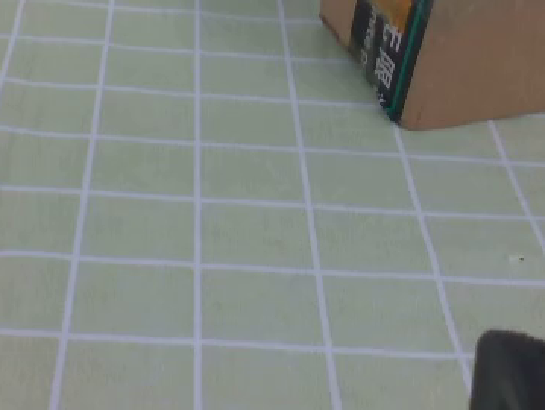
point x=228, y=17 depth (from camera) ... 52.4 cm
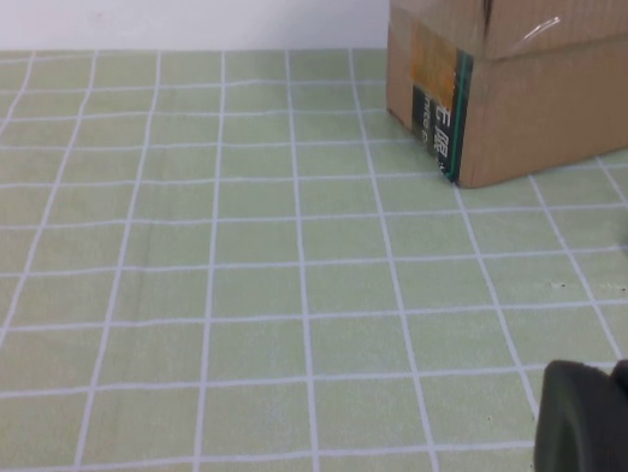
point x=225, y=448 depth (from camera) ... 30.6 cm
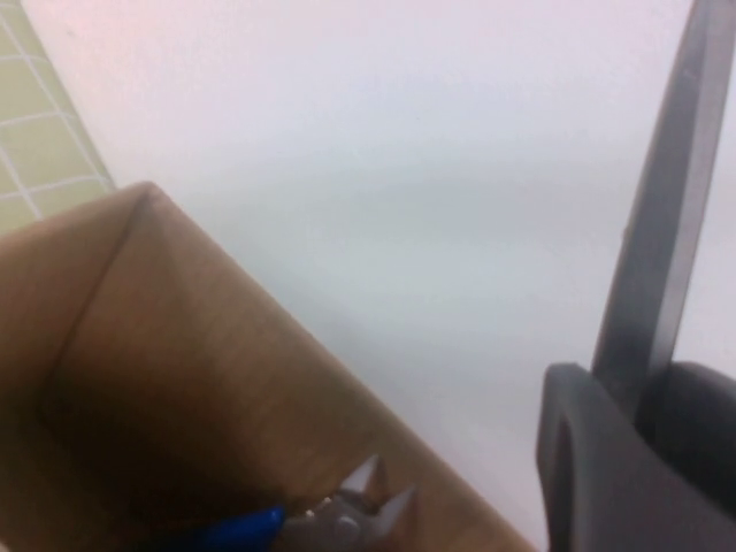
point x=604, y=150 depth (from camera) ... 36.5 cm
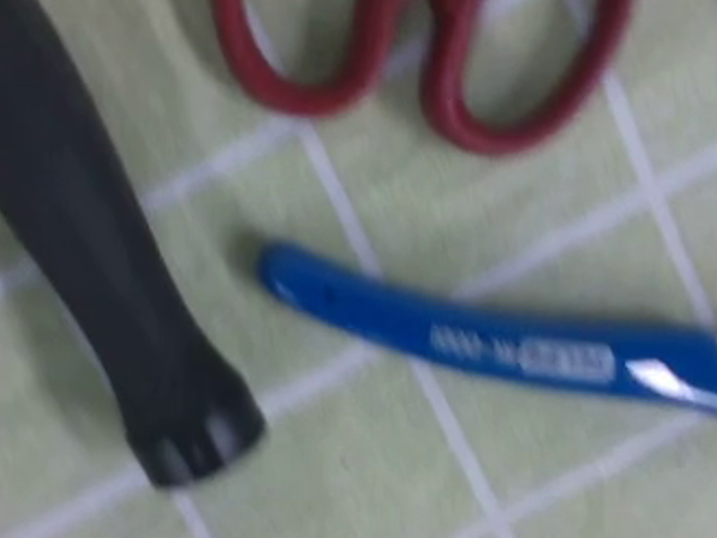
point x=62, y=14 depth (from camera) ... 21.0 cm
